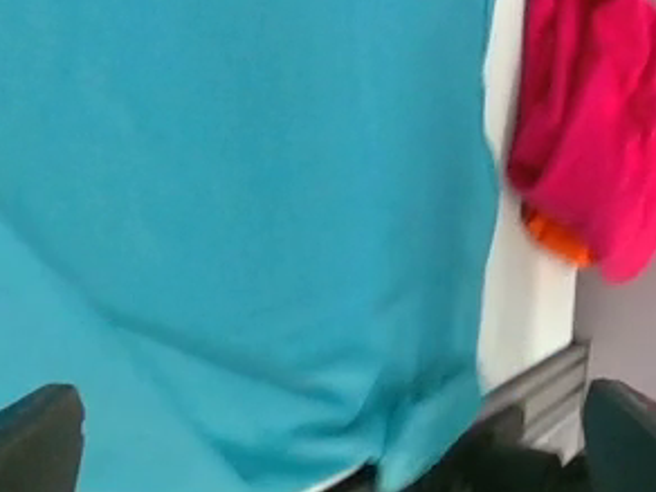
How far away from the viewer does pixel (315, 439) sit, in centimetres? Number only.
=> 47.0
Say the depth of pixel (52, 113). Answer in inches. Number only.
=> 12.5
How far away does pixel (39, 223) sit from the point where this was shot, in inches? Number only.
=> 12.4
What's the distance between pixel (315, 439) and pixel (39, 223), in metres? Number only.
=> 0.215
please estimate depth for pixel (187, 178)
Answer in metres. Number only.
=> 0.380
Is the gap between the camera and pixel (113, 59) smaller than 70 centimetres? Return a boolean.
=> True
